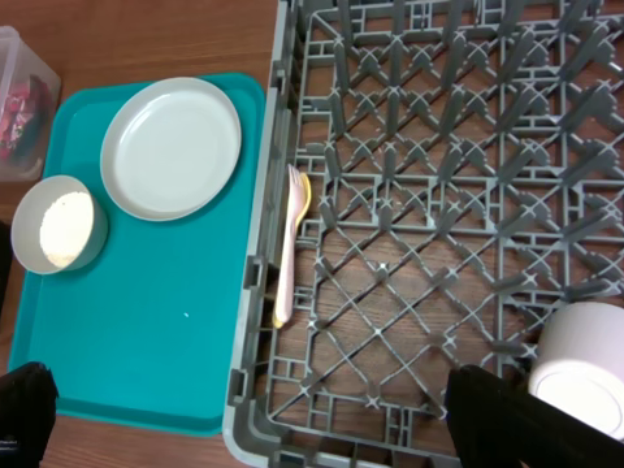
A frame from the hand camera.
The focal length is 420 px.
[request] By how much, and which way, is the white cup @ (601, 363) off to the side of the gripper?
[reply] 21.9cm to the right
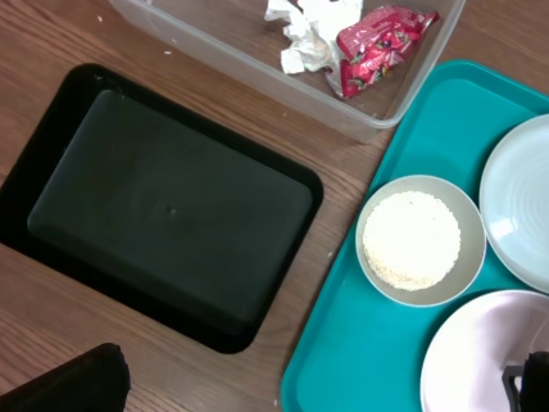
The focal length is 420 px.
[request] By how much, and which way, is the bowl @ (434, 295) off to the side of the gripper?
[reply] 10.3cm to the right
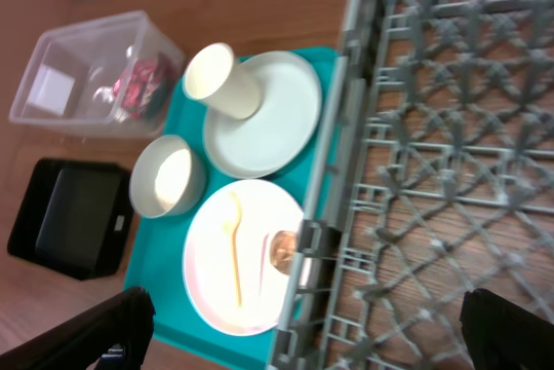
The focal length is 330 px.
[request] By how much, and which way, is the white cup @ (220, 83) off to the side of the gripper?
[reply] 11.1cm to the left
